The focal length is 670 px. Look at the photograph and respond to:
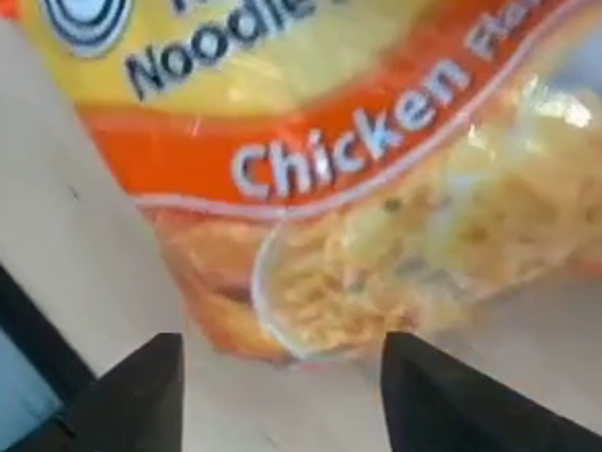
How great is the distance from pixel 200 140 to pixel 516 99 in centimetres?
5.5

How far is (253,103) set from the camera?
4.66 inches

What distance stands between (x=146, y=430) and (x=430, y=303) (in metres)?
0.070

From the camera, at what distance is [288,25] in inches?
4.53

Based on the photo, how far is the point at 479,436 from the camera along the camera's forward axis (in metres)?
0.076

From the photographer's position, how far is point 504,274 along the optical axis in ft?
0.401

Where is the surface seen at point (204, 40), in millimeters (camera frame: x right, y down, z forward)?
(-17, -32, 117)

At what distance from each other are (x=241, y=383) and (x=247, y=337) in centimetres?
5.3

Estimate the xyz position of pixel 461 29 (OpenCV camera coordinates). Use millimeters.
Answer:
(26, -32, 115)

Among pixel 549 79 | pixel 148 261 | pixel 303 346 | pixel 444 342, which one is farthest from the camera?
pixel 148 261

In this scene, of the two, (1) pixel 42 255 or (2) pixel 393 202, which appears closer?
(2) pixel 393 202

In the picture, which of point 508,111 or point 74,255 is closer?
point 508,111

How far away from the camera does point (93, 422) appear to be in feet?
0.228

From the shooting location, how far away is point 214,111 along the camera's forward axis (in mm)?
120

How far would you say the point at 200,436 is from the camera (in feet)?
0.642

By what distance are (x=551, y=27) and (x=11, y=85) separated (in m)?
0.156

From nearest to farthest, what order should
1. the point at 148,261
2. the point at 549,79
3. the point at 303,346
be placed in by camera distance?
1. the point at 549,79
2. the point at 303,346
3. the point at 148,261

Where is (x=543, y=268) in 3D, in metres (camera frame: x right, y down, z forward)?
(0.042, 0.008, 0.121)

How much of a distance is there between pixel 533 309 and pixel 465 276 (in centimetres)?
3.6

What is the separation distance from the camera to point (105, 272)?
0.650 ft

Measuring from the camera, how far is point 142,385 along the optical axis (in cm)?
8.1

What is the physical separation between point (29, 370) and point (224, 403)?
7.8cm
